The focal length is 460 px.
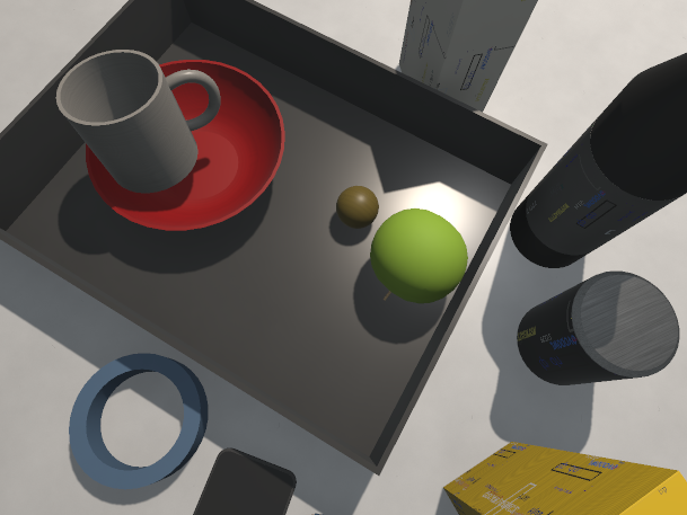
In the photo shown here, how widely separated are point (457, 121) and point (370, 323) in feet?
0.66

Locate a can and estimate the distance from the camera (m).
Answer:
(600,331), 0.310 m

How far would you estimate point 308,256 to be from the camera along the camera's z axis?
435mm

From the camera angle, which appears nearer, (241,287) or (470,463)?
(470,463)

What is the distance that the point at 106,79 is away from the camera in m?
0.39

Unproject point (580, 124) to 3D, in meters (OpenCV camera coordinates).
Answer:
(0.253, -0.142, 0.491)

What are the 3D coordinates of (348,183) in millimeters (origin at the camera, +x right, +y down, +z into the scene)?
(5, -74, 460)

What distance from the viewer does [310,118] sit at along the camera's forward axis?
1.585 feet

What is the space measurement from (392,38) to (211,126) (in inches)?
8.89

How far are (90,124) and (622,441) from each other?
49.4cm

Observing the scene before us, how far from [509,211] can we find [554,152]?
15.2cm

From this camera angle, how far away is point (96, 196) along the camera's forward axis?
0.45 m

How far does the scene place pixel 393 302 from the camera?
42.3 cm

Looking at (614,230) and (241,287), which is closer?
(614,230)

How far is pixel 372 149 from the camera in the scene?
0.47 metres

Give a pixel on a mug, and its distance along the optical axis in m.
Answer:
(143, 135), 0.358 m

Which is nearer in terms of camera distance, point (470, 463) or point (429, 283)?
point (429, 283)

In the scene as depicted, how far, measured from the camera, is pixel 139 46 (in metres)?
0.47

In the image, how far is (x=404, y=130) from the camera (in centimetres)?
48.0

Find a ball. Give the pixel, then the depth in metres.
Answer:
(357, 206), 0.411 metres
